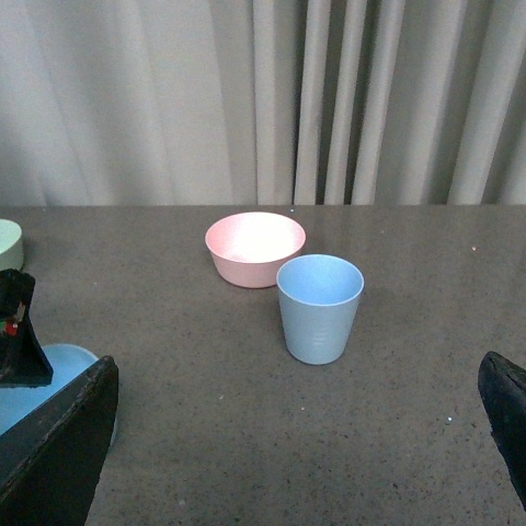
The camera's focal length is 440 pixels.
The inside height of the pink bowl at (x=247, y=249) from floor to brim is 0.04 m.
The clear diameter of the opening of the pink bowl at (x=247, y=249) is 0.11 m.
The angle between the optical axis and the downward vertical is 57°.
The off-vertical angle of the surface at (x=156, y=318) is 90°.
